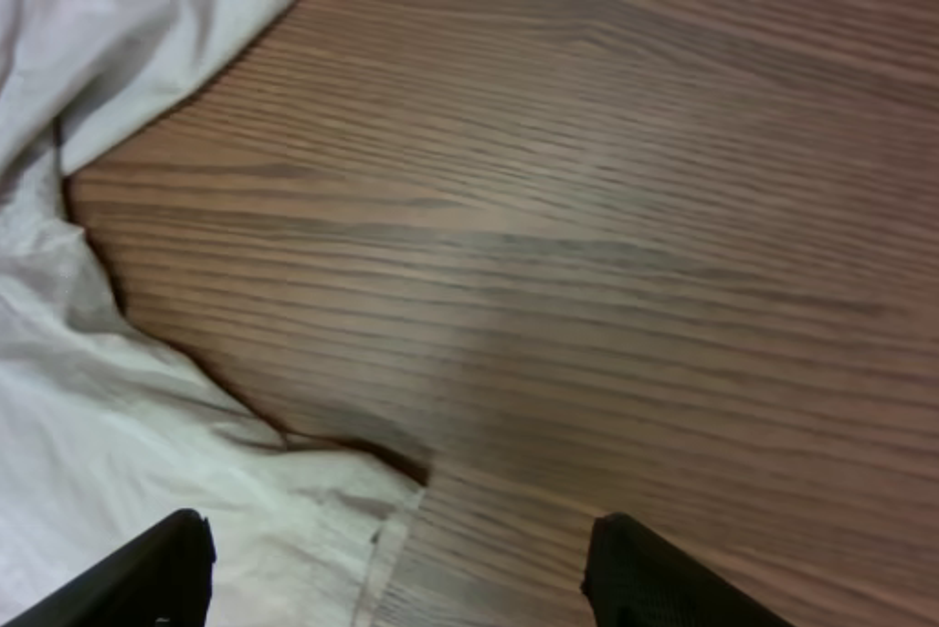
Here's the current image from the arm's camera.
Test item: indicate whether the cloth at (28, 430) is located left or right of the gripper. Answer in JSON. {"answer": "left"}
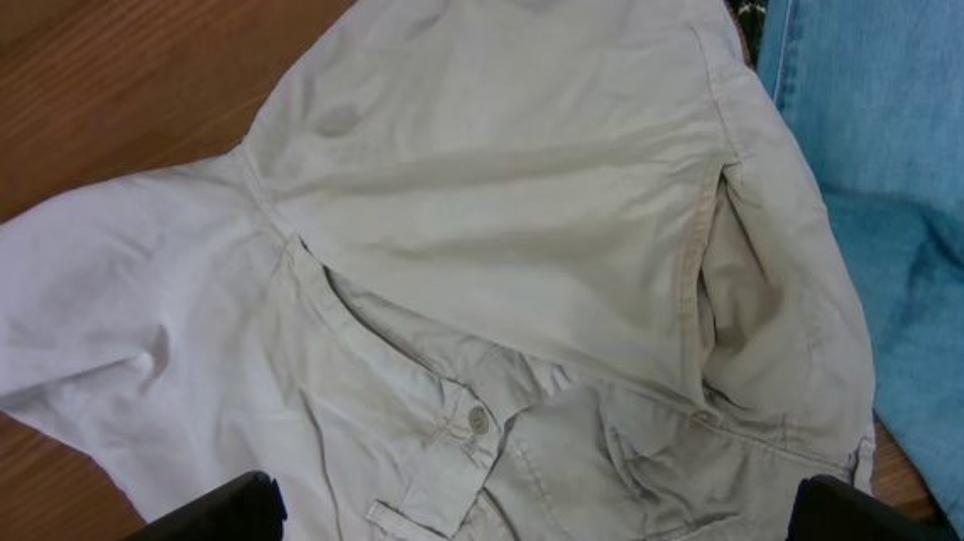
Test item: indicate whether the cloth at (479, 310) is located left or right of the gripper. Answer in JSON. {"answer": "left"}
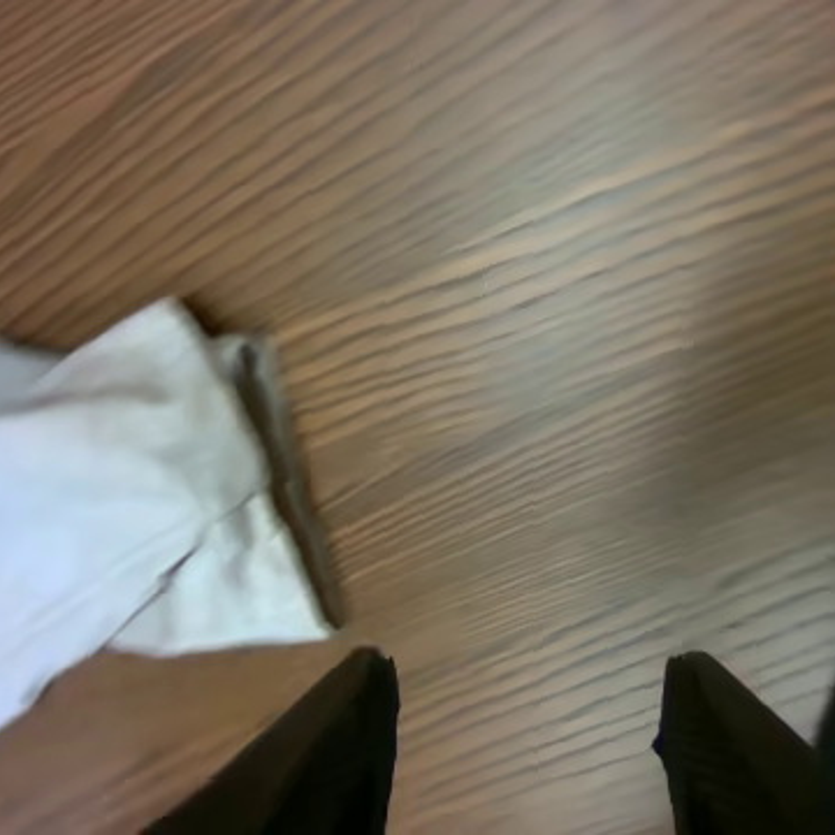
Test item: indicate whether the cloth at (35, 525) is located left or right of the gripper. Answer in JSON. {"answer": "left"}
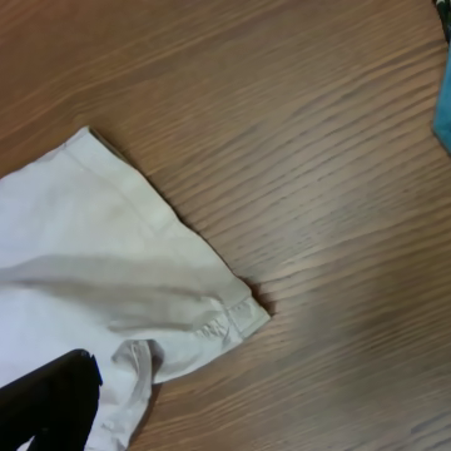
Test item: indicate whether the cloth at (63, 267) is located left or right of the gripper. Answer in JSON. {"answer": "left"}
